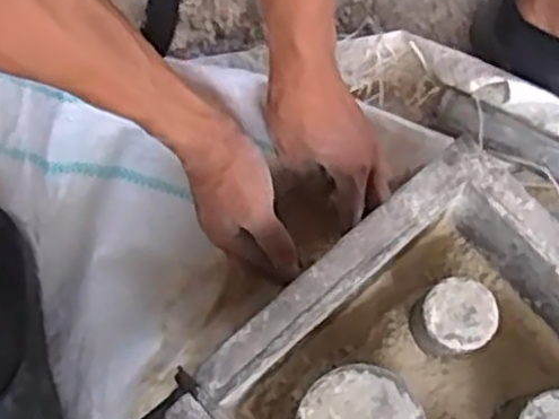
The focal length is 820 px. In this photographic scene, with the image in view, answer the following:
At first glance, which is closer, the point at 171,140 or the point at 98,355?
the point at 171,140

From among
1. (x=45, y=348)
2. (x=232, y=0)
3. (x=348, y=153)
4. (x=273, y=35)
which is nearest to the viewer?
(x=273, y=35)

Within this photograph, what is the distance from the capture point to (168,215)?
59.8cm

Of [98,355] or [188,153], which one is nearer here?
[188,153]

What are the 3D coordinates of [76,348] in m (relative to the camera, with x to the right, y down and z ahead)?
(-0.141, 0.097, 0.570)

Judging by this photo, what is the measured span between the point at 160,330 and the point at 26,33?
0.879 ft

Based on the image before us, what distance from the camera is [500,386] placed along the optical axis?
1.739 ft

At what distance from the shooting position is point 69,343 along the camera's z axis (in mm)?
578

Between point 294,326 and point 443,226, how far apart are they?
14.9cm

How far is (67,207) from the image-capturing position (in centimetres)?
61.4

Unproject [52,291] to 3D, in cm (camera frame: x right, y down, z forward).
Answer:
(-16.7, 6.1, 60.5)

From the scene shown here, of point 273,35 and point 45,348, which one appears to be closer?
point 273,35

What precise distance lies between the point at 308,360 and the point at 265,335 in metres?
0.09

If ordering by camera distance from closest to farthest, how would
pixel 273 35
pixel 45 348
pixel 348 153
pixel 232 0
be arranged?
pixel 273 35 → pixel 348 153 → pixel 45 348 → pixel 232 0

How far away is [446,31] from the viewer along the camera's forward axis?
0.65m

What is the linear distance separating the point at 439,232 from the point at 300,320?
143 millimetres

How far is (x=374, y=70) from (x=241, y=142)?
14.6cm

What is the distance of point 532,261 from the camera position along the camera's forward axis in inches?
19.50

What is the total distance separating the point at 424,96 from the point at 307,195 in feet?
0.37

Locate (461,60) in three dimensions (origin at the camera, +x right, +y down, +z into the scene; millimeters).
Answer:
(128, -105, 578)

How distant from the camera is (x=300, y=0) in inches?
17.16

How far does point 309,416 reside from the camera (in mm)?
467

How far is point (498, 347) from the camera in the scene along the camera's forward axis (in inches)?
21.15
